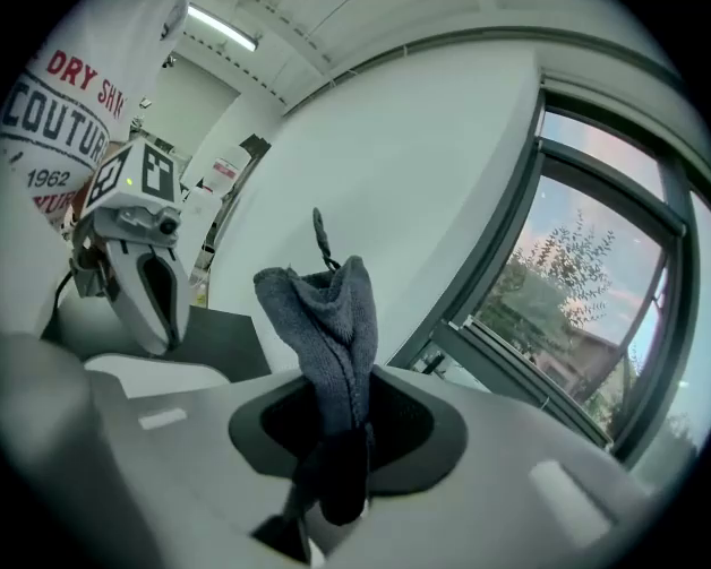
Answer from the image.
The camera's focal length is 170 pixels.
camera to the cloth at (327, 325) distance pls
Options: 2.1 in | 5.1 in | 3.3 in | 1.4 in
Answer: 3.3 in
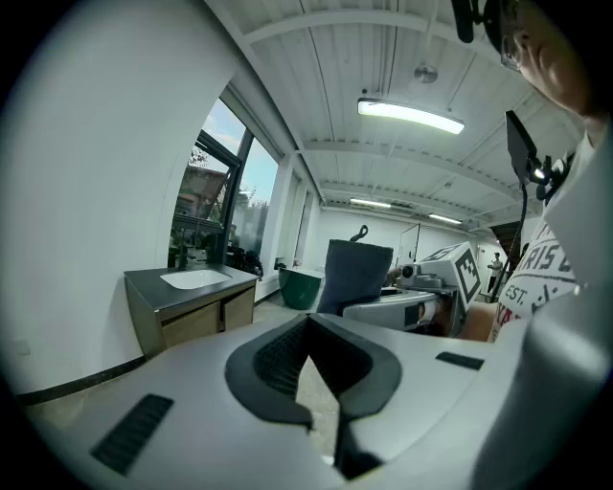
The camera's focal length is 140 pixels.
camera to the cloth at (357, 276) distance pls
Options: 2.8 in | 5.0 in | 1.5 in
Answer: 5.0 in
